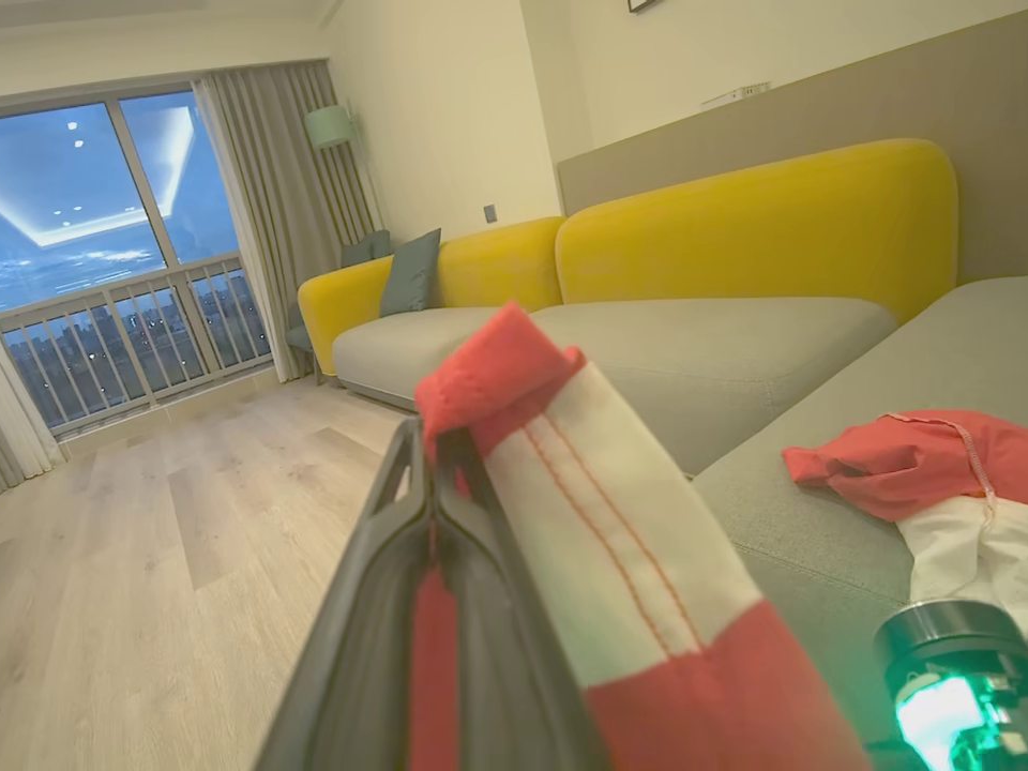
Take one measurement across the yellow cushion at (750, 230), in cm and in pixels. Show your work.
True size ≈ 120.1 cm
Endpoints: (560, 230), (956, 230)
Size in the image = 956 − 560 = 396 px
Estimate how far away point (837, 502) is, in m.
0.540
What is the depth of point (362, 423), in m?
2.492
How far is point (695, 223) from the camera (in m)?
1.592
